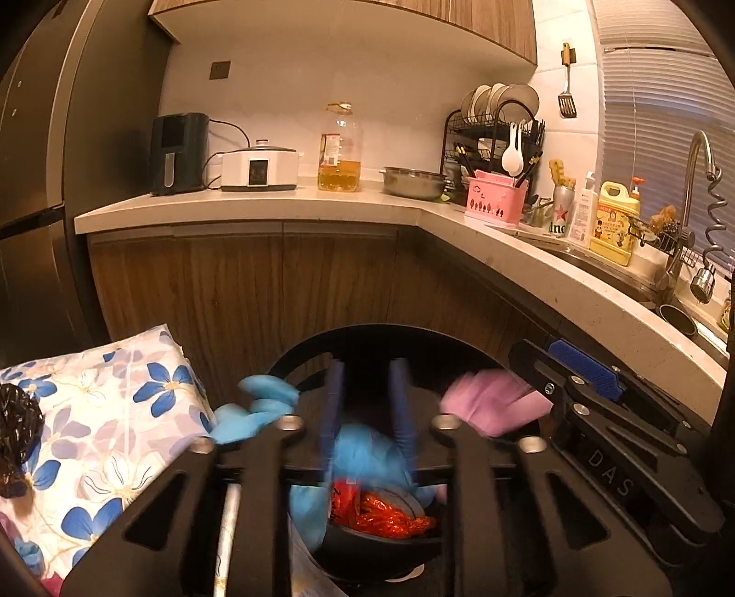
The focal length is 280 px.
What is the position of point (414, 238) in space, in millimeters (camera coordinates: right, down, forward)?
(131, -167, 746)

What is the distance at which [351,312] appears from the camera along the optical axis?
804 millimetres

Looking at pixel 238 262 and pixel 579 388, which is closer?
pixel 579 388

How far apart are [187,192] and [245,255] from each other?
1.479 feet

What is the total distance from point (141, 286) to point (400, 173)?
95.7 cm

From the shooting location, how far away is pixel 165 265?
2.000 feet

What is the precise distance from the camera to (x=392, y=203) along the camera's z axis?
702 millimetres

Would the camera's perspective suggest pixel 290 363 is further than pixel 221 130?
No

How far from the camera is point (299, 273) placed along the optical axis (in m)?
0.72

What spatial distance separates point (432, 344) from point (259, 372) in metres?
0.68

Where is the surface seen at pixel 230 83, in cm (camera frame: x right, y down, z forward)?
(-57.2, -92.1, 83.6)

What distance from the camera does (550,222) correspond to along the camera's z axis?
2.703ft

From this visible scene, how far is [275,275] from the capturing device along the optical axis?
0.70 meters

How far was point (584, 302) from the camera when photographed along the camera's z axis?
0.25m

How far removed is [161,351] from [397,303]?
24.71 inches

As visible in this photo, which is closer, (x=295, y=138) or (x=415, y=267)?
(x=415, y=267)

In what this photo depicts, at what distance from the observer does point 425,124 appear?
3.668ft

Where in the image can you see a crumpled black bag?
(18, 436)
